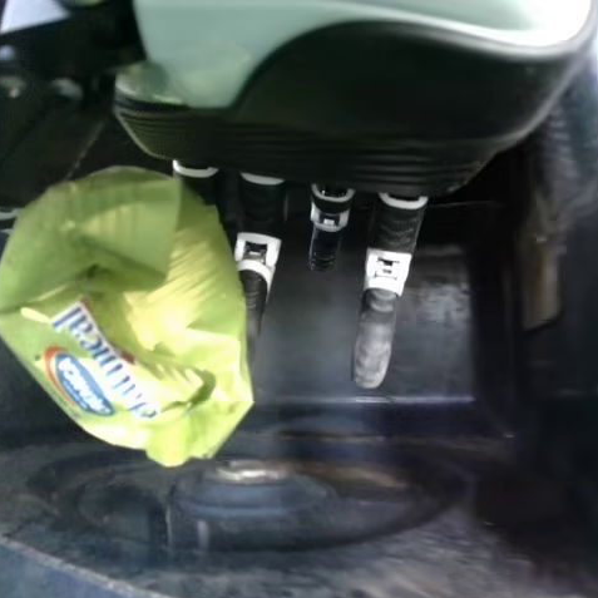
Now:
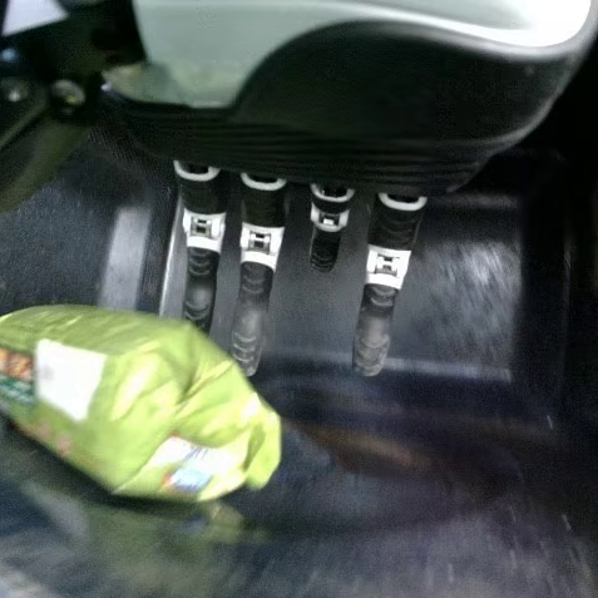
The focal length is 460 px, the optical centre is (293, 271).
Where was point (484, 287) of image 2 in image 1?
[442, 325]
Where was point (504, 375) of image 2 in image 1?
[467, 401]
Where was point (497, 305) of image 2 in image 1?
[454, 340]
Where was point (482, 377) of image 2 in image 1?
[449, 405]
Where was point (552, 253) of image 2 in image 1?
[496, 292]
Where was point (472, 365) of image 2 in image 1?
[439, 394]
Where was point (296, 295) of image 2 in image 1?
[284, 349]
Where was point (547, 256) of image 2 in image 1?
[492, 294]
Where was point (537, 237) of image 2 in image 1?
[482, 278]
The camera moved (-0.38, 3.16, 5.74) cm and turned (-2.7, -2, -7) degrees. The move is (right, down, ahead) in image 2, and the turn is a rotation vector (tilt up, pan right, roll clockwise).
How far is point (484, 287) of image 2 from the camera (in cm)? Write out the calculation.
Match in image 1: (442, 325)
Lens distortion: too large to triangulate
Estimated depth ~ 29.9 cm
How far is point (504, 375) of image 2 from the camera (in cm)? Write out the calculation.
Match in image 1: (467, 401)
Lens distortion: too large to triangulate
Estimated depth ~ 28.0 cm
